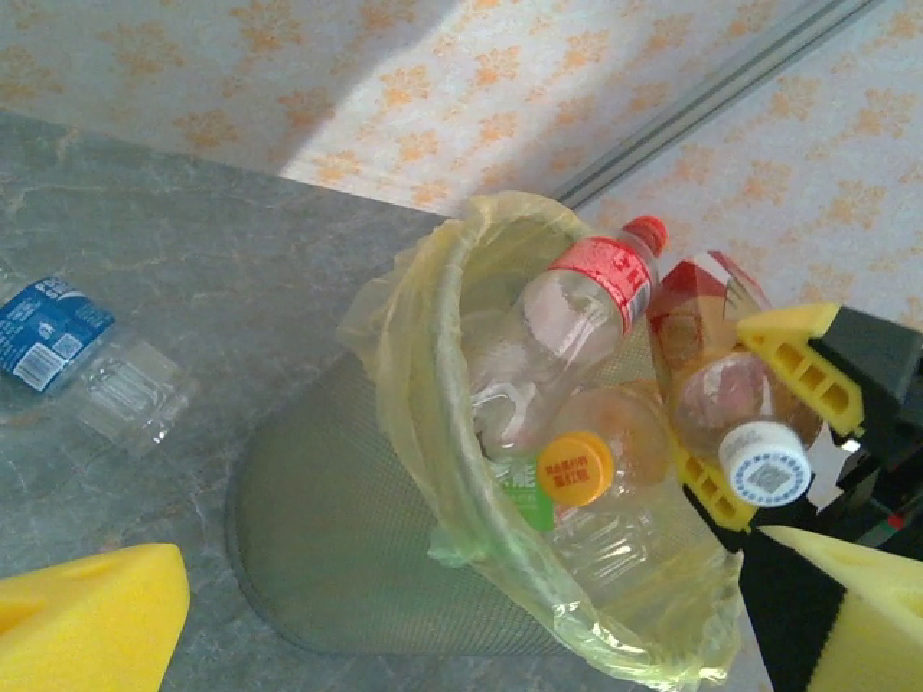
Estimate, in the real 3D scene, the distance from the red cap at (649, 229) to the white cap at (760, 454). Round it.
0.21 metres
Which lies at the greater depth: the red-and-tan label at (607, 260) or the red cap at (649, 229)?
the red cap
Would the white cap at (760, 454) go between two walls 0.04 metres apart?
yes
